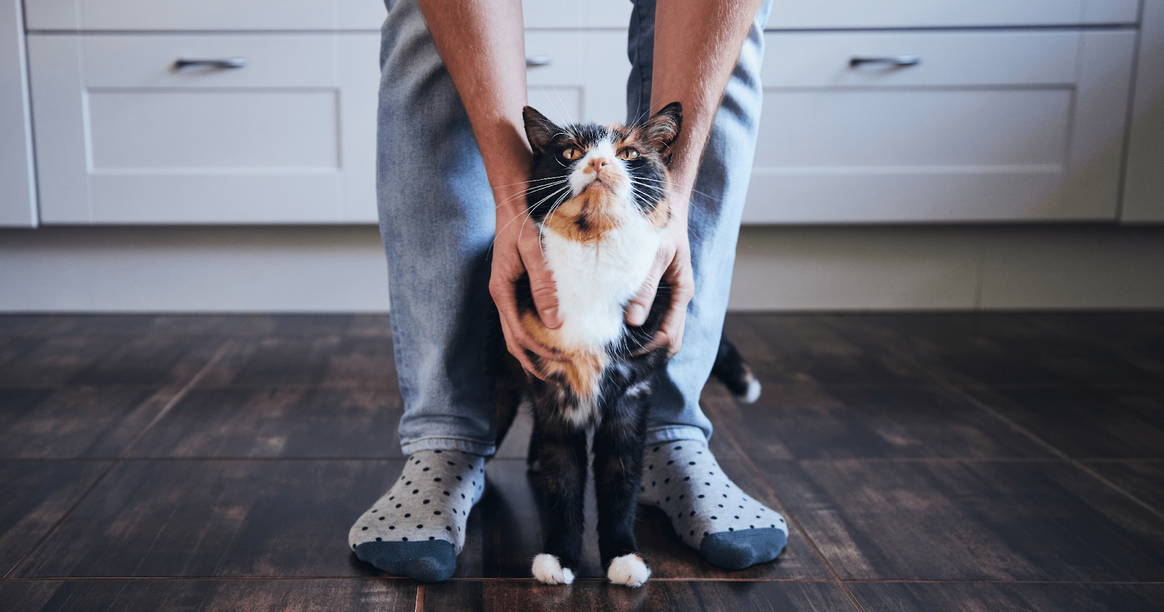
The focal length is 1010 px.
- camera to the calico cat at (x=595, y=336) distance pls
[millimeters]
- It's about 860 millimeters away.
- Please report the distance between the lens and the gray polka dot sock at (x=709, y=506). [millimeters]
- Maybe 1004 millimeters.
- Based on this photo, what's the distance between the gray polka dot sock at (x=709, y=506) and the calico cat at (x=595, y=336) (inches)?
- That's roughly 10.0 inches.
